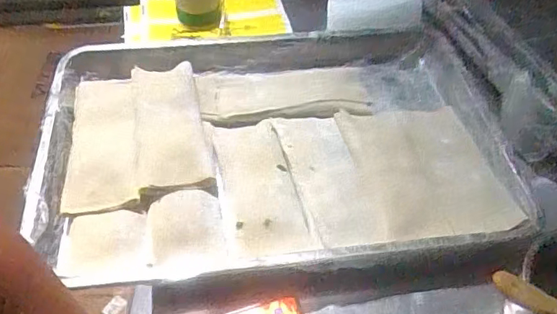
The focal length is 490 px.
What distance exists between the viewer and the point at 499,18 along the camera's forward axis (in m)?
0.736

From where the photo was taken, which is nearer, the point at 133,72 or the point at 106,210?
the point at 106,210

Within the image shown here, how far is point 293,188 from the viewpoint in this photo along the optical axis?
61.7 centimetres

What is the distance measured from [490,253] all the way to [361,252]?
0.150 m

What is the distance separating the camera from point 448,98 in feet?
2.382

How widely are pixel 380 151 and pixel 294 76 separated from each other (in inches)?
7.59

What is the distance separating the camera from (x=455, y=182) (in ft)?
2.045

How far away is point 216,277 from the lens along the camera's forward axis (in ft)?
1.701

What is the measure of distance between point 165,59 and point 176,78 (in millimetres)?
77

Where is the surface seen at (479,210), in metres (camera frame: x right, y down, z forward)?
(0.241, 0.064, 0.591)

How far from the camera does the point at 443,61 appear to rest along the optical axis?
752 mm

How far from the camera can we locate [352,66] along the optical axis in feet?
2.605

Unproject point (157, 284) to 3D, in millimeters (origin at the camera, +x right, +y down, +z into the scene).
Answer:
(-125, 131, 507)

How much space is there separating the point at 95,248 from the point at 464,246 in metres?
0.419

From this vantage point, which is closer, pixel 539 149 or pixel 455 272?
pixel 455 272

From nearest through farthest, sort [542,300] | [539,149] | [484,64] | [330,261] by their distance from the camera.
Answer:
[542,300]
[330,261]
[539,149]
[484,64]

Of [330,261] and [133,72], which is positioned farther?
[133,72]

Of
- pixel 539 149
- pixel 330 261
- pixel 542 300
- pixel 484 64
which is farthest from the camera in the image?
pixel 484 64

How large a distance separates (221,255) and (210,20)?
46.9 centimetres

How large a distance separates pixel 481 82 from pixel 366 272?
1.136 feet

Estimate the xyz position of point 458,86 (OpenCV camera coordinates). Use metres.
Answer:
(0.264, -0.103, 0.723)

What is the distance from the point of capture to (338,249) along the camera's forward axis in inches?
21.05

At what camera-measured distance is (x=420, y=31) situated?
0.809m
